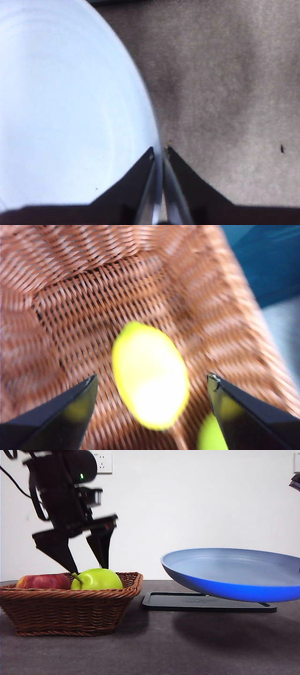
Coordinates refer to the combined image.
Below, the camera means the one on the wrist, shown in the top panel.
nearer the camera? the spot at pixel (143, 129) or the light-blue plate at pixel (43, 109)
spot at pixel (143, 129)
How far into the scene is the spot at pixel (101, 40), counting from the camera? Use millimeters. Leave out the unit.
147
what depth is the spot at pixel (81, 28) at
Use millimeters. Leave out the unit.
150
What is the Euclidean distance between the light-blue plate at pixel (43, 109) and the spot at pixel (81, 28)? Use millimeters. Leave out the unit.
64
I need to know which is nearer the camera, the spot at pixel (294, 196) or the spot at pixel (209, 52).
spot at pixel (294, 196)
